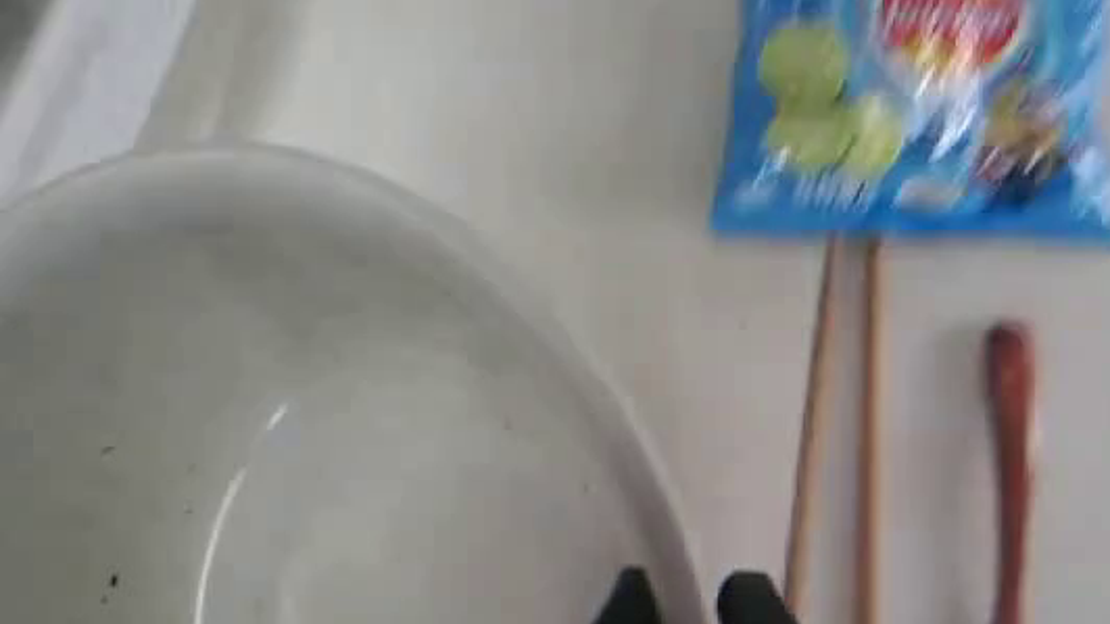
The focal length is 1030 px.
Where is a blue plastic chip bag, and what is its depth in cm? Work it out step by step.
Position in the image: (919, 76)
Edges: (733, 87), (1100, 87)
Size in pixels = 1100 - 733 = 367 px
Actual size ≈ 10.9 cm
Distance = focal length * actual size / size in pixels = 1030 * 10.9 / 367 = 30.6 cm
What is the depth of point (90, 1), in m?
0.286
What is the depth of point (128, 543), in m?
0.156
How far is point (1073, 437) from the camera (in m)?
0.339
